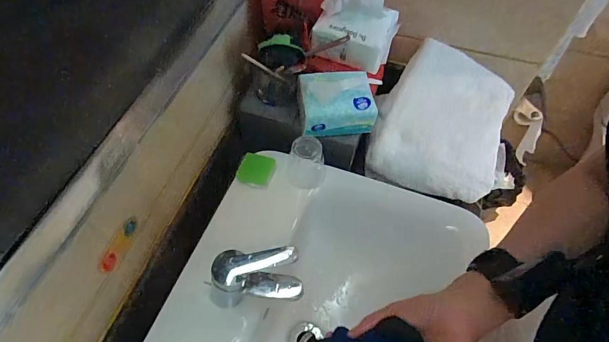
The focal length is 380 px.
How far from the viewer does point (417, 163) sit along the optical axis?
0.71m

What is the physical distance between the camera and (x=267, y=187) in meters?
0.64

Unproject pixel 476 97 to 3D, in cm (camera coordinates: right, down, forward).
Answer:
(33.2, -14.2, 73.7)

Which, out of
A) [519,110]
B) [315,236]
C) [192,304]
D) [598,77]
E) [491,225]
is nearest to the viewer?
[192,304]

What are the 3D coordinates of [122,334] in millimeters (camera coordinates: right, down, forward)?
(-255, 231, 531)

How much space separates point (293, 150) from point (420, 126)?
0.25 meters

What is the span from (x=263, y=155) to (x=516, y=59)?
0.52m

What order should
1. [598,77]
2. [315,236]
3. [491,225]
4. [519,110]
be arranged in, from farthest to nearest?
[491,225] → [598,77] → [519,110] → [315,236]

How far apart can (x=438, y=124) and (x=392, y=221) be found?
0.21 meters

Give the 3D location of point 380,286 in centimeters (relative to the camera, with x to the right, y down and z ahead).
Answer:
(13.1, 20.0, 64.9)

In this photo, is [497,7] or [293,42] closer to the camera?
[293,42]

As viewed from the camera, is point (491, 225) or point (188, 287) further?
point (491, 225)

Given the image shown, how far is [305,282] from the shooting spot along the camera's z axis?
0.65m

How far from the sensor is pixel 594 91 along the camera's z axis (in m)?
1.28

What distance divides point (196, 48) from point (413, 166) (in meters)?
0.42

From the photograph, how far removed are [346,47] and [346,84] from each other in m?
0.08

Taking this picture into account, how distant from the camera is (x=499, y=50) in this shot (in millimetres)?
739

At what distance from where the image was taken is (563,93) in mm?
1280

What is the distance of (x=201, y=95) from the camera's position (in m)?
0.67

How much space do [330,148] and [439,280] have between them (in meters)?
0.29

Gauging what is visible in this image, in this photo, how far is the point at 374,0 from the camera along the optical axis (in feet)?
2.08

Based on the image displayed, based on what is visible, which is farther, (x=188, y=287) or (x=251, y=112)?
(x=251, y=112)

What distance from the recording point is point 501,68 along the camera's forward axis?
29.53 inches
